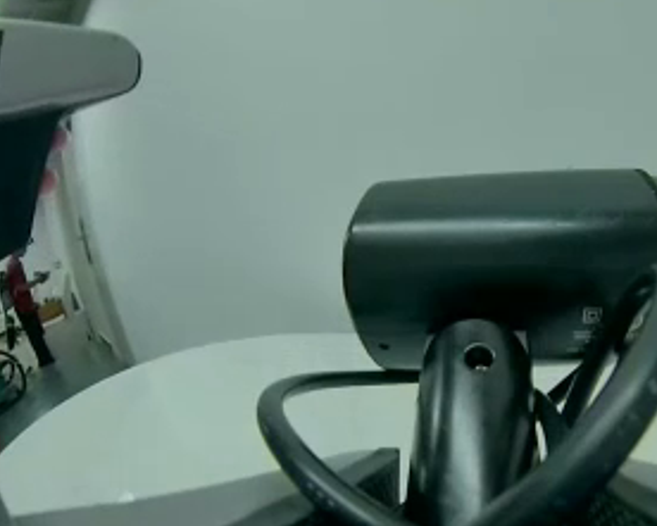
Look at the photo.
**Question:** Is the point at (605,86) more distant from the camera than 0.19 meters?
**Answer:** Yes.

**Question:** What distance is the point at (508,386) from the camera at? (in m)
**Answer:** About 0.086 meters.

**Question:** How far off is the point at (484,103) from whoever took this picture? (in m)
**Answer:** About 0.347 meters.

